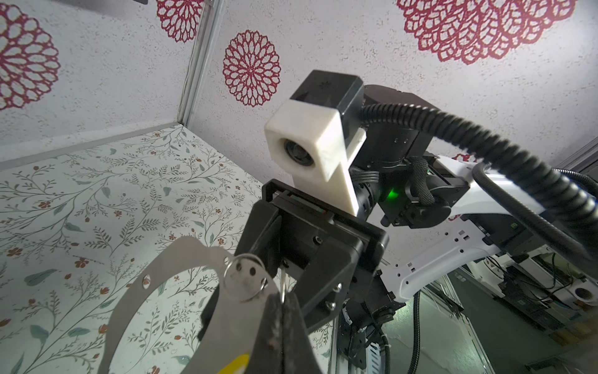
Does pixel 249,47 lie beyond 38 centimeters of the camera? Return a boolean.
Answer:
true
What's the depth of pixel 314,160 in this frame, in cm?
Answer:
10.4 centimeters
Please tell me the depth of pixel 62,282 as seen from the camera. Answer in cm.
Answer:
31.4 centimeters
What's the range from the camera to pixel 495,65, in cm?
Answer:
50.2 centimeters
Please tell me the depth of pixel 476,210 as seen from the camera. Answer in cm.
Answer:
26.8 centimeters
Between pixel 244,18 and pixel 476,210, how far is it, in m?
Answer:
0.723 meters
